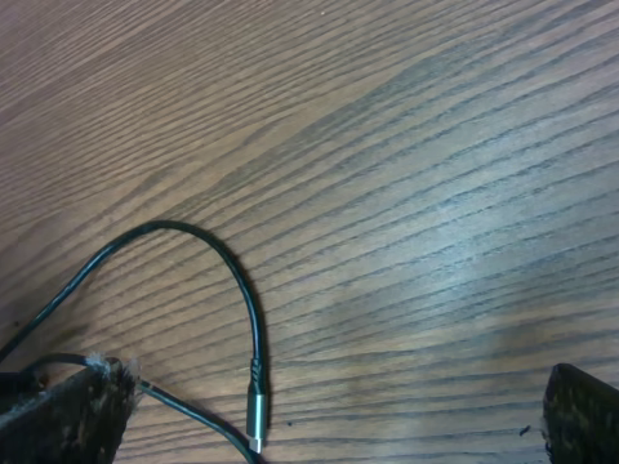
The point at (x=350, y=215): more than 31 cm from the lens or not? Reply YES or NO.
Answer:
NO
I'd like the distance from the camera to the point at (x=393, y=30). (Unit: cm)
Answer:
20
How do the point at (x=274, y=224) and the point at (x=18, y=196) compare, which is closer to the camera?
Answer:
point at (x=274, y=224)
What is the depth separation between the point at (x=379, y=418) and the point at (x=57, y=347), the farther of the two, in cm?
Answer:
9
